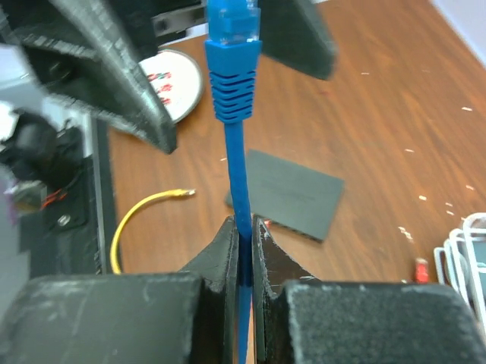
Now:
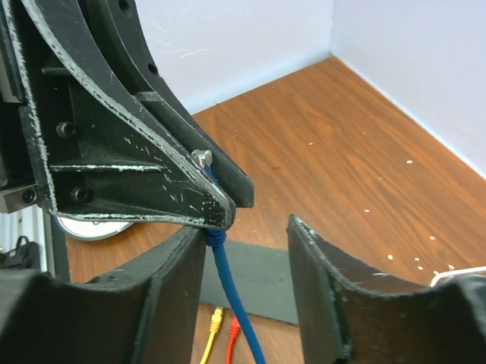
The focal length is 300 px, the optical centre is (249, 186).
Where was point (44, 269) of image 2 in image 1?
[86, 154]
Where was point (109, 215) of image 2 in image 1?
moved
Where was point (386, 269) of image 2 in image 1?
[416, 208]
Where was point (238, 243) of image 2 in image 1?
[275, 158]
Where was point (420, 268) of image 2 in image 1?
[449, 212]
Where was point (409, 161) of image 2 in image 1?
[466, 108]
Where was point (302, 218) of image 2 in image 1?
[342, 146]
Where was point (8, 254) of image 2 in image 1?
[59, 133]
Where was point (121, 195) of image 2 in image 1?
moved
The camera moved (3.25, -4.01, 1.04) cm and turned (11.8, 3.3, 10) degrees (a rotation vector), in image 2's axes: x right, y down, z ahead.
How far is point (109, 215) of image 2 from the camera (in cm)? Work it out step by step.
In image 1: it moved, so can't triangulate
Depth ≈ 13.0 cm
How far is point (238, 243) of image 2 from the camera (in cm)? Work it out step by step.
In image 1: (275, 158)
Lens distortion: small
Corrected for the turn = (275, 158) rotated by (-11.8, -3.3, -10) degrees = (258, 217)
Parallax in y = 217 − 243 = -26 px
Pixels from centre = 217 − 186 = 31 px
Depth = (focal length × move down − pixels from centre × move ahead) ÷ parallax = (300 × (-4.01) − 31 × 1.04) ÷ (-26) = (-1203 − 32.24) ÷ (-26) = -1235.24 ÷ (-26) = 47.5 cm
